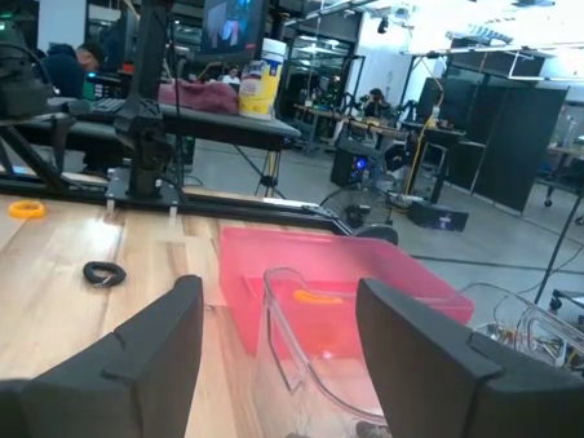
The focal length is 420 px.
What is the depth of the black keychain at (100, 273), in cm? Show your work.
Actual size ≈ 4.6 cm
Opposite edges: (84, 273), (125, 273)
Size in pixels = 125 - 84 = 41 px
Distance = focal length * actual size / size in pixels = 420 * 4.6 / 41 = 47.1 cm
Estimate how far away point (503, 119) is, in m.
5.02
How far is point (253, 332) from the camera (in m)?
0.40
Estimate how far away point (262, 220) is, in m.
0.80
